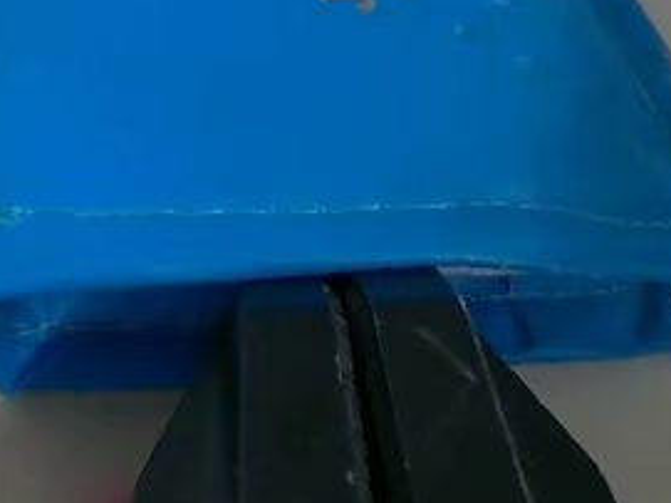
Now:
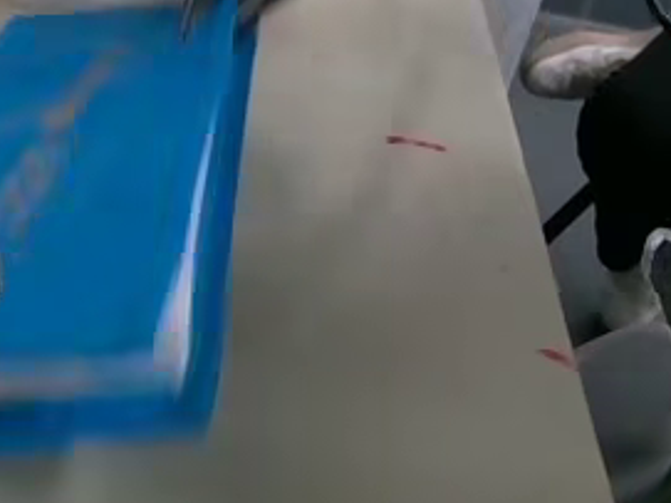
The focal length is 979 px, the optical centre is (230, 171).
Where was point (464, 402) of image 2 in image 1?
out of view
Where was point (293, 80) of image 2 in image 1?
out of view
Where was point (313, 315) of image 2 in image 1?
out of view
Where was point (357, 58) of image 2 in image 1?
out of view
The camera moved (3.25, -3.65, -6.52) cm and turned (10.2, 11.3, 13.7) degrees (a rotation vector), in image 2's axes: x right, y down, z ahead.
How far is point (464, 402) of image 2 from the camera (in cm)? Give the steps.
Match in image 1: out of view, so can't triangulate
Depth ~ 22.5 cm
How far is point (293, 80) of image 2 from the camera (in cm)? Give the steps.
Match in image 1: out of view, so can't triangulate
Depth ~ 34.0 cm
